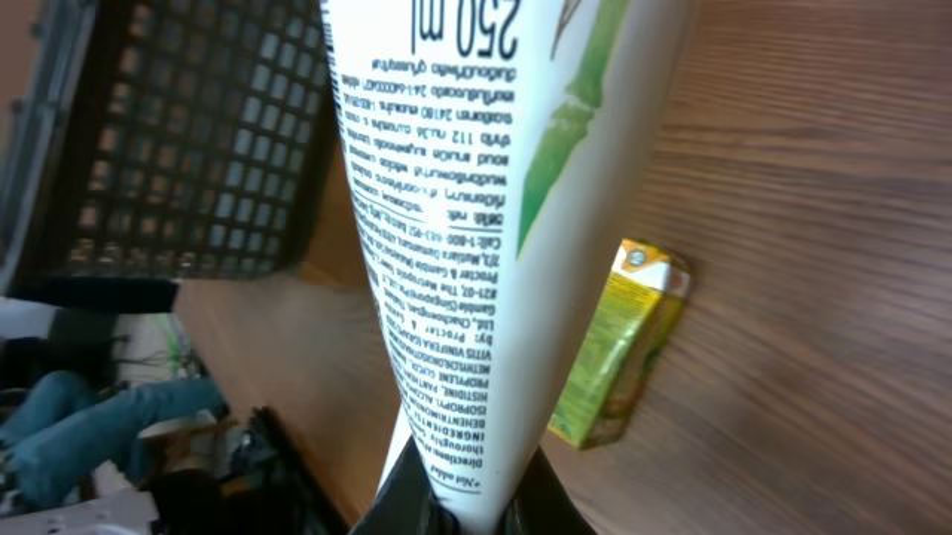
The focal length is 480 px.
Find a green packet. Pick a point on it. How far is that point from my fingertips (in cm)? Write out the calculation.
Where the fingertips would meet: at (470, 442), depth: about 9.5 cm
Green packet: at (649, 280), depth: about 29.2 cm
Ahead = object depth - fingertip depth = 29.2 - 9.5 = 19.7 cm
Right of the fingertips: about 10.8 cm
Down from the fingertips: about -2.6 cm
Total distance = sqrt(ahead^2 + right^2 + down^2) = sqrt(19.7^2 + 10.8^2 + (-2.6)^2) = 22.6 cm
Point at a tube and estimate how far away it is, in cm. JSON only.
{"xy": [500, 94], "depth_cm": 4.5}
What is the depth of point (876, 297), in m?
0.264
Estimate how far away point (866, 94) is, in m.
0.283
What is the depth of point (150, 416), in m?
1.875
